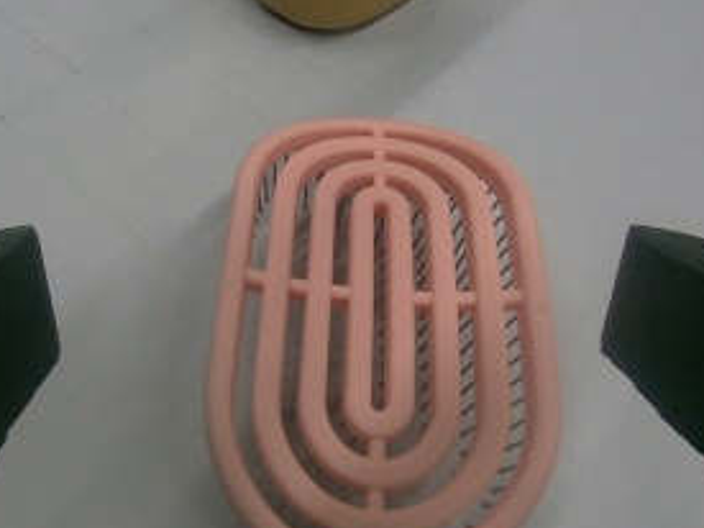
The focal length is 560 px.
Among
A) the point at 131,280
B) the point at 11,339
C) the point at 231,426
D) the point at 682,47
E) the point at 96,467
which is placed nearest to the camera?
the point at 11,339

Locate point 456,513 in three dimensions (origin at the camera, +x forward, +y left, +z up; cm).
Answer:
(11.0, -2.1, -4.9)

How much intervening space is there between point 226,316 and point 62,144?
0.333 feet

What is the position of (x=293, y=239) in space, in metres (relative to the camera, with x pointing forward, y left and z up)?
(0.129, 0.014, 0.006)

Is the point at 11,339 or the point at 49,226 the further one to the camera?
the point at 49,226

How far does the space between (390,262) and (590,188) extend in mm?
94

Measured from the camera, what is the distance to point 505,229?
0.461ft

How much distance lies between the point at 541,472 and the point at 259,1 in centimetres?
19.1

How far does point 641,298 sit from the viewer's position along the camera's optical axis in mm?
88

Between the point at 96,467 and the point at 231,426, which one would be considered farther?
the point at 96,467

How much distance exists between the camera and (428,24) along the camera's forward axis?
0.220 m

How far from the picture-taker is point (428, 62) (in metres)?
0.210

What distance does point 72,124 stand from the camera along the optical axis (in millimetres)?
179

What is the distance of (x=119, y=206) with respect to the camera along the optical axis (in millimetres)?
166

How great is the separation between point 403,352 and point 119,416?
7.6cm

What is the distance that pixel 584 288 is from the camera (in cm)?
17.3

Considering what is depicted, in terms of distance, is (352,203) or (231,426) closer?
(231,426)

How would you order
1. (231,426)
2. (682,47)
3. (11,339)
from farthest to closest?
(682,47), (231,426), (11,339)

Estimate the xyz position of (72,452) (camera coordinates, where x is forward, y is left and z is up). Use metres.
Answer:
(0.132, 0.070, -0.047)

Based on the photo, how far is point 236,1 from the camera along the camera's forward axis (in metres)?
0.215

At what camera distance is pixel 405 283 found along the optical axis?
12.9 cm

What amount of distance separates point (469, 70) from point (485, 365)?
0.425ft

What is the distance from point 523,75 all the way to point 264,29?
0.098m
